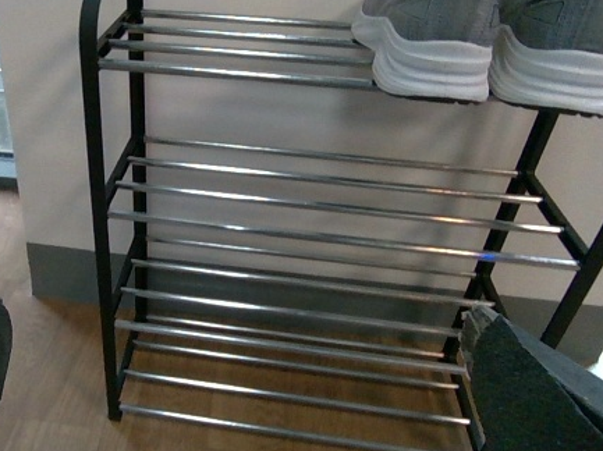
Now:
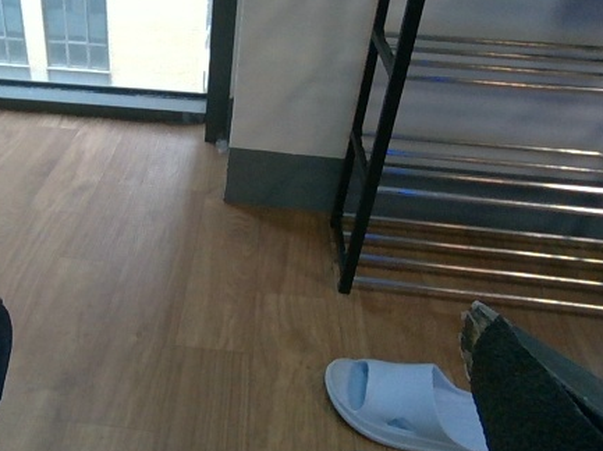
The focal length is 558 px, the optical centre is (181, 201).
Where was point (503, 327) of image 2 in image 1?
on the gripper
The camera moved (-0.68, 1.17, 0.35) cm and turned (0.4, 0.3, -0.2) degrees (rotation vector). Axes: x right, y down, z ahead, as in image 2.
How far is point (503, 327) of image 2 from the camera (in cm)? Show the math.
Same point in image 1: it moves with the camera, so can't triangulate
Depth ≈ 8.9 cm
